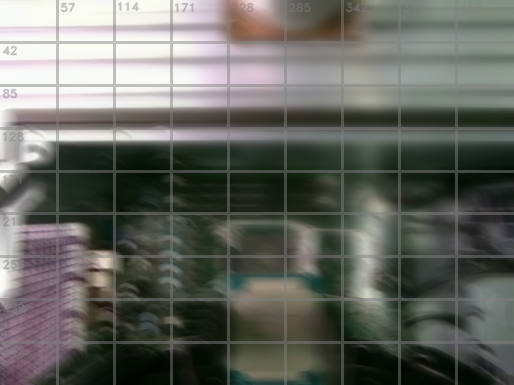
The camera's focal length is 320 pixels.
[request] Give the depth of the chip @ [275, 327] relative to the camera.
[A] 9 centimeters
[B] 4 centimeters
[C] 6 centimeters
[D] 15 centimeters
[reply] [D]
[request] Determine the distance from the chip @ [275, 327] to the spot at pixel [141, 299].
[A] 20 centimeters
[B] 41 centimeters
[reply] [A]
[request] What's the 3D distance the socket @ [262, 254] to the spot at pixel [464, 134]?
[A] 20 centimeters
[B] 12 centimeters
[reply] [A]
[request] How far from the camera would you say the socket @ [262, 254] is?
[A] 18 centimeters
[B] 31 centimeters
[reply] [B]
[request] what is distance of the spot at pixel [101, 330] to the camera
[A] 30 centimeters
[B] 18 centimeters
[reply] [A]
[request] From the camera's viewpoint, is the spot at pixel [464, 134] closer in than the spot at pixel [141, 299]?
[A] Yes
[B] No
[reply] [A]
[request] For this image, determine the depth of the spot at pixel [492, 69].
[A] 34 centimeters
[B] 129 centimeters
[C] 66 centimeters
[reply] [A]
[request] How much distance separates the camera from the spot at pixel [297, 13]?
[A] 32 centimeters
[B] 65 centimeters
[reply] [A]
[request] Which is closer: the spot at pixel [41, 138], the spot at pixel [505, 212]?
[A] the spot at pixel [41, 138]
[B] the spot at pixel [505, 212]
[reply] [A]
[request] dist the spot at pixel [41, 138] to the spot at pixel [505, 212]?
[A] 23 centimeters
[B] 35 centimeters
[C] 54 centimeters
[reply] [B]
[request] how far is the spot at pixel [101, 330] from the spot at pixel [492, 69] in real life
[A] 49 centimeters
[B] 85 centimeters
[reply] [A]
